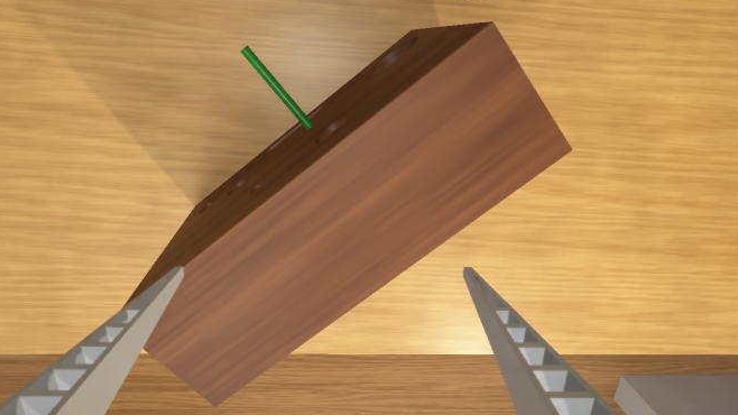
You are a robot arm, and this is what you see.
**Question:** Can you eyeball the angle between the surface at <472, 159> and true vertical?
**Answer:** approx. 90 degrees

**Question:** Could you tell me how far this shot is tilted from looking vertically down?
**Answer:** approx. 24 degrees

